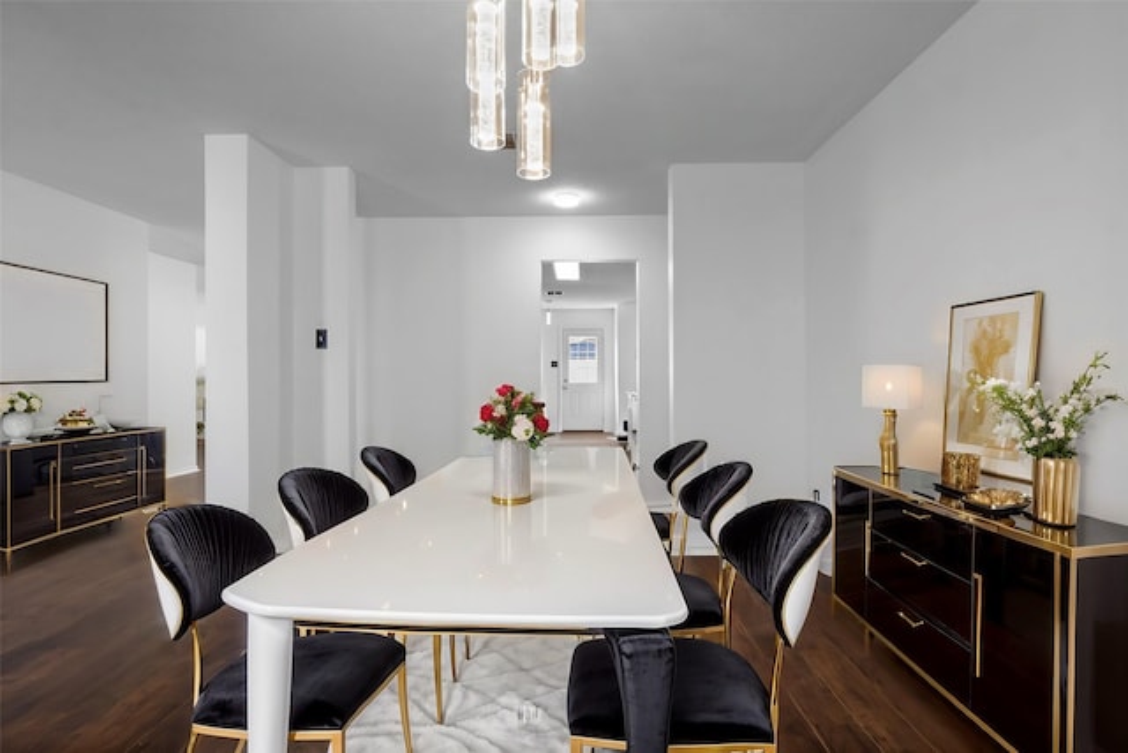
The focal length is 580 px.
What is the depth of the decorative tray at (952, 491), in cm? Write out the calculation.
Edges: (932, 484), (972, 492)
Physical size ≈ 16.5 cm
Size in the image = sqrt((972 - 932)^2 + (492 - 484)^2) = 41 px
Distance = focal length * physical size / size in the image = 580 * 16.5 / 41 = 233.4 cm
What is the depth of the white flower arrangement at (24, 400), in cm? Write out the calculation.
Edges: (3, 403), (42, 401)
Physical size ≈ 29.8 cm
Size in the image = sqrt((42 - 3)^2 + (403 - 401)^2) = 39 px
Distance = focal length * physical size / size in the image = 580 * 29.8 / 39 = 443.2 cm
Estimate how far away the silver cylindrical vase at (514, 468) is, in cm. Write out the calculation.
Edges: (512, 439), (511, 505)
Physical size ≈ 24.1 cm
Size in the image = sqrt((512 - 511)^2 + (505 - 439)^2) = 66 px
Distance = focal length * physical size / size in the image = 580 * 24.1 / 66 = 211.8 cm
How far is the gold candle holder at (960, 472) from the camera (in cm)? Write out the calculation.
Edges: (960, 451), (960, 492)
Physical size ≈ 16.3 cm
Size in the image = 492 - 451 = 41 px
Distance = focal length * physical size / size in the image = 580 * 16.3 / 41 = 230.6 cm
